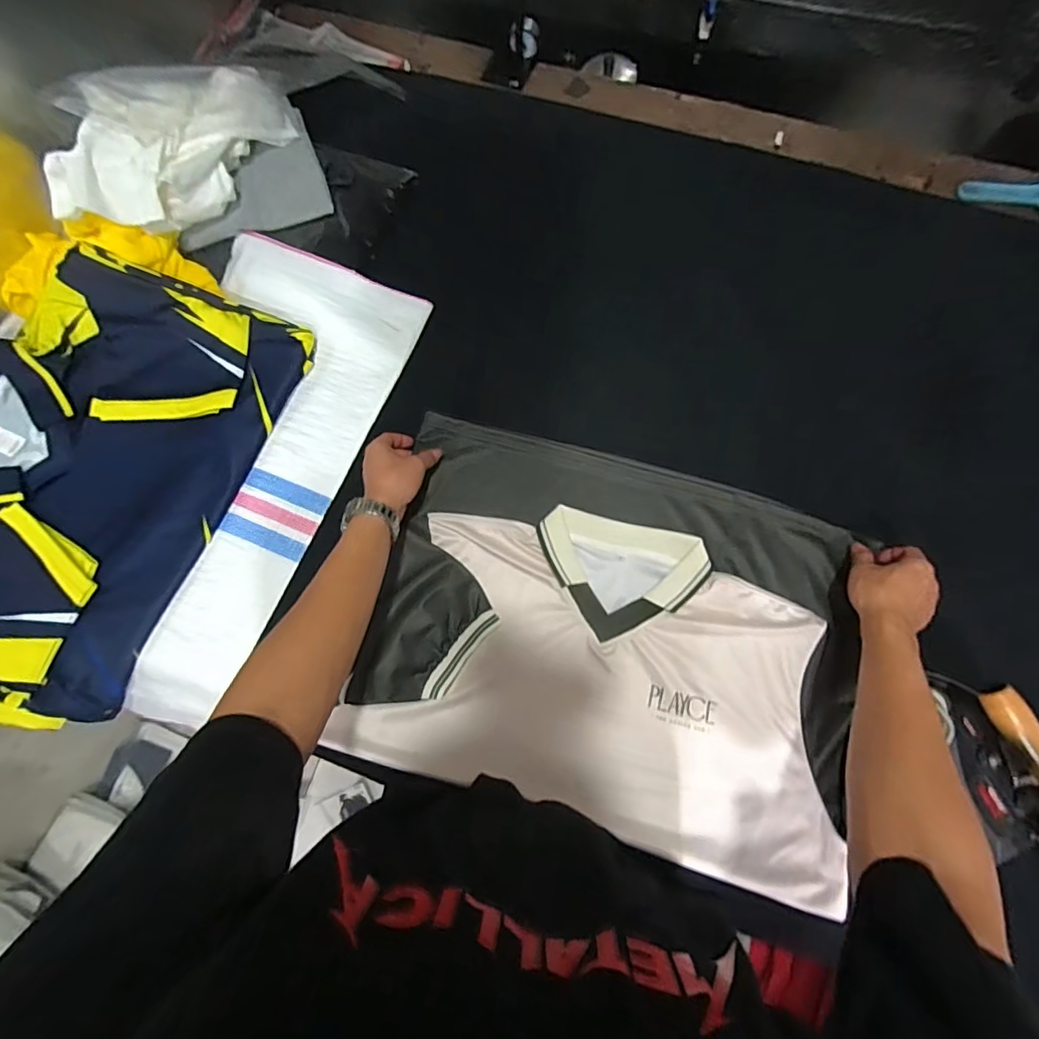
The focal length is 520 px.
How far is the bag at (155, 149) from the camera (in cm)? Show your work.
Endpoints: (51, 101), (292, 109)
Physical size: about 33.5 cm
Size in the image = sqrt((292 - 51)^2 + (109 - 101)^2) = 241 px
Depth = focal length * physical size / size in the image = 520 * 33.5 / 241 = 72.3 cm
